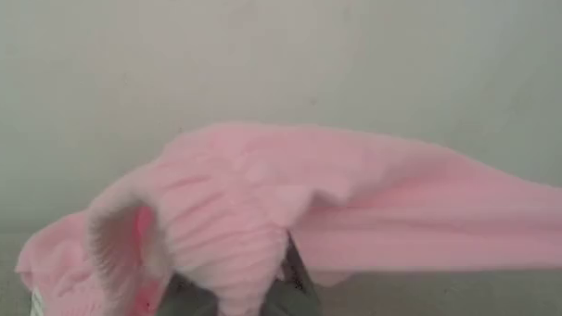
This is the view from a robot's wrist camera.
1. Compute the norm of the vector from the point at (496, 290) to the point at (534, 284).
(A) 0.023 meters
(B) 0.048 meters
B
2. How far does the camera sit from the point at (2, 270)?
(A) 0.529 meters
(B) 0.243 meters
B
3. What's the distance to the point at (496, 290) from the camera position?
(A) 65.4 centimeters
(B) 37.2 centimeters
B
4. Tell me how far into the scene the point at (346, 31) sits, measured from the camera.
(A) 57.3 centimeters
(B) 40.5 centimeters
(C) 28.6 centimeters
B
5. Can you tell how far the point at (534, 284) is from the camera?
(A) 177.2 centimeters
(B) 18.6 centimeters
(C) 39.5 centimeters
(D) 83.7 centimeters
C
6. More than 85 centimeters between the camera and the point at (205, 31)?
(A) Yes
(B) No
B
